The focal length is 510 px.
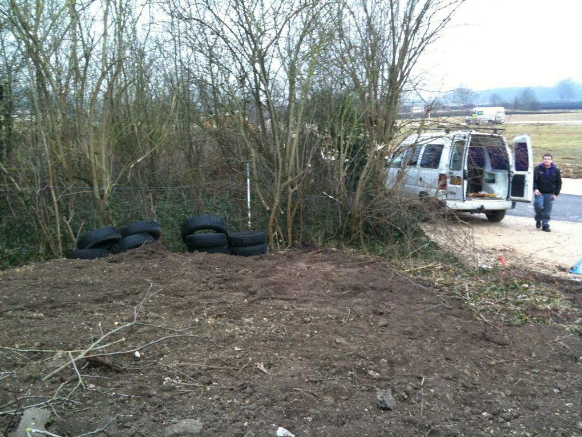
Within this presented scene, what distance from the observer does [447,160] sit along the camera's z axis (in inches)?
480

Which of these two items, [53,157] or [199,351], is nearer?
[199,351]

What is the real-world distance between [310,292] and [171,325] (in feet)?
6.62

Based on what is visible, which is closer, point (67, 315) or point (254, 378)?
point (254, 378)

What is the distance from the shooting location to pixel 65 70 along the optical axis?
32.6 ft

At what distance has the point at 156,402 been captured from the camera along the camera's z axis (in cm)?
411

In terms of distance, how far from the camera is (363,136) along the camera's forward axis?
10734mm

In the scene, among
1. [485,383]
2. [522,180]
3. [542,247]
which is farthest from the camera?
[522,180]

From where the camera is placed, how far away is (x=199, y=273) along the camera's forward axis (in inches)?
282

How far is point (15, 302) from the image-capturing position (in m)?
5.95

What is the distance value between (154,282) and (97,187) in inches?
137

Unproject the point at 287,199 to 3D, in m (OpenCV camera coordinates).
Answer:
(-0.06, -0.38, 9.97)

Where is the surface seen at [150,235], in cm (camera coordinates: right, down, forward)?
(-244, 29, 887)

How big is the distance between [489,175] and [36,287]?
451 inches

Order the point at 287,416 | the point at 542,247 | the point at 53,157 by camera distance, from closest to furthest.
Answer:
the point at 287,416 → the point at 53,157 → the point at 542,247

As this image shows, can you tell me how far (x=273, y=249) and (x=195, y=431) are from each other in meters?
6.03

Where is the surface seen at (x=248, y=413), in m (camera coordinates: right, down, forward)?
(-0.34, 1.55, 4.05)

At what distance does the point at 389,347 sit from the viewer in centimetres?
529

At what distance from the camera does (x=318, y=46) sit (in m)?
9.44

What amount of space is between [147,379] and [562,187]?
20.8 metres

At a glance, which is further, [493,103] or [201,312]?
[493,103]

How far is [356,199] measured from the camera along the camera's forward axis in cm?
1004

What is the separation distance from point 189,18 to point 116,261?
4871 millimetres
